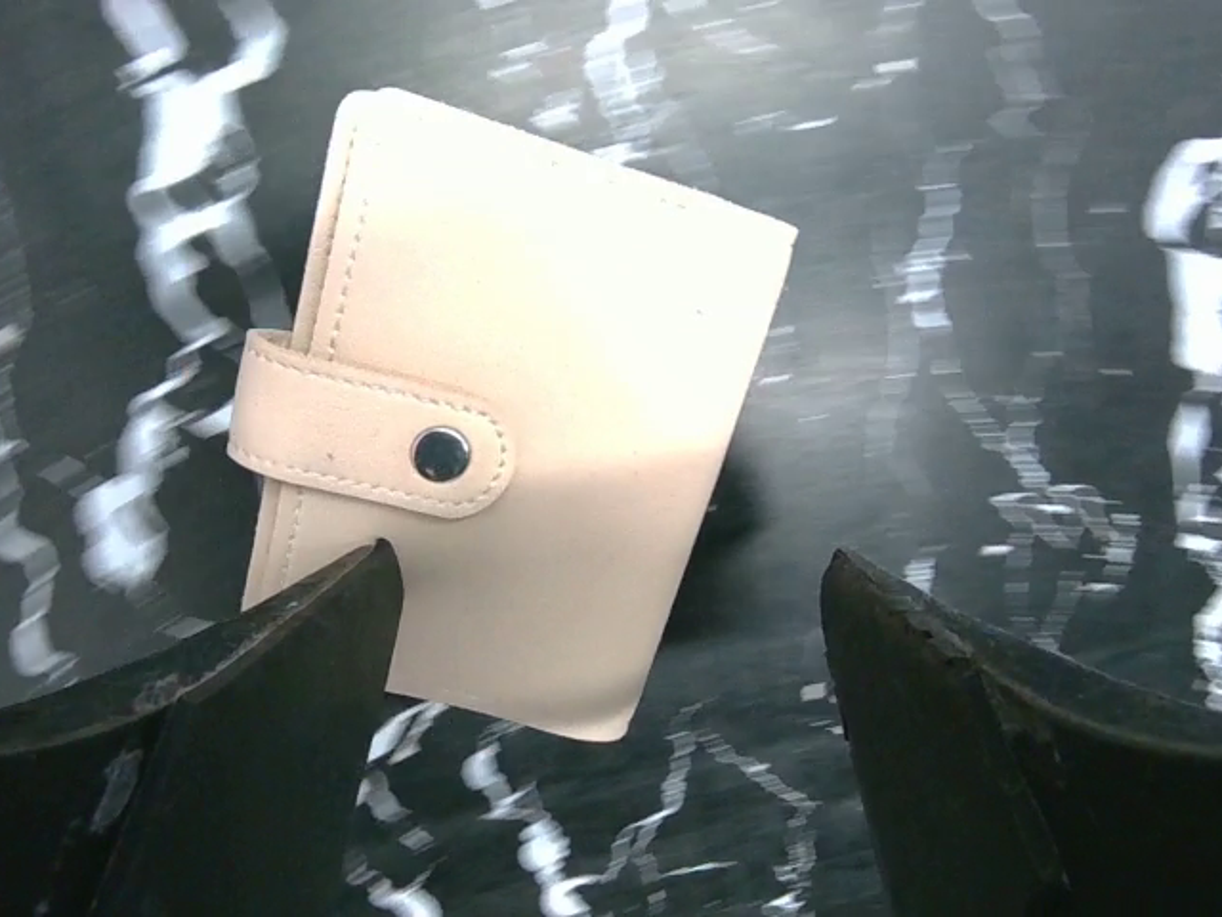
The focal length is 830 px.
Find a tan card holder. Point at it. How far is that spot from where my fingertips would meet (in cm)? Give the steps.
Where the fingertips would meet: at (604, 565), depth ≈ 14.9 cm
Tan card holder: at (487, 409), depth ≈ 13.3 cm
Forward = object depth - fingertip depth = 13.3 - 14.9 = -1.6 cm
Right of the fingertips ≈ -1.8 cm
Down from the fingertips ≈ -2.7 cm
Distance = √(forward² + right² + down²) = √((-1.6)² + (-1.8)² + (-2.7)²) = 3.6 cm
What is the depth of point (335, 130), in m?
0.123
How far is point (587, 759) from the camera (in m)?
0.180
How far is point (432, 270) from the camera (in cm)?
12.8
